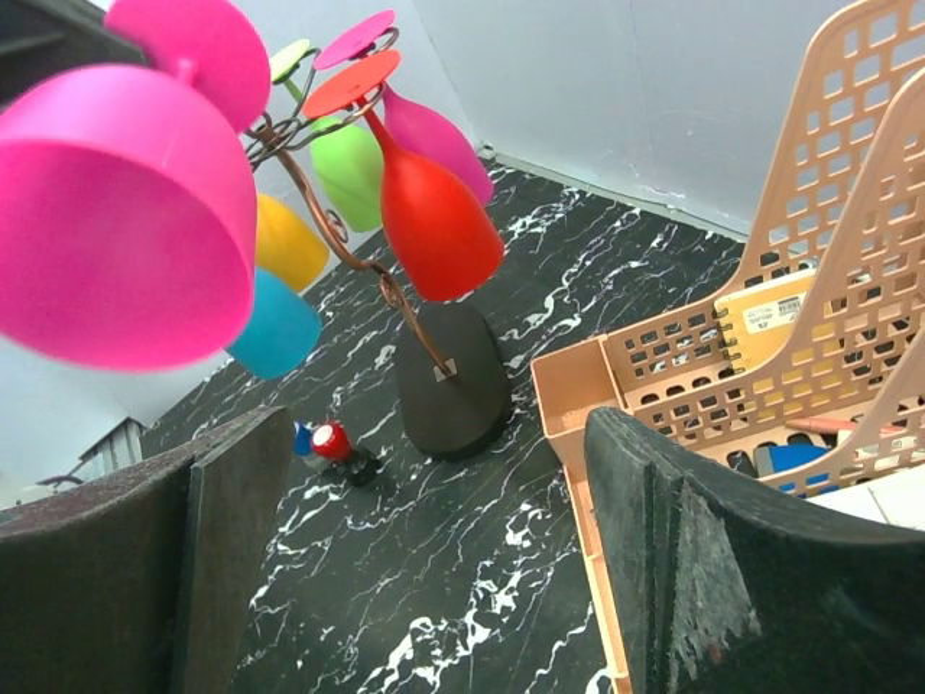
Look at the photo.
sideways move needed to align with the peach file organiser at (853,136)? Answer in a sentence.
I need to move sideways to line up with the peach file organiser, and the move is 267 mm right.
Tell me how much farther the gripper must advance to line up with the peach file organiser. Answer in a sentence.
Along where the gripper points, the separation between its tips and the peach file organiser is 255 mm.
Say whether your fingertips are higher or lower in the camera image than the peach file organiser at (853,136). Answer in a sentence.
In the camera image, the fingertips appear lower than the peach file organiser at (853,136).
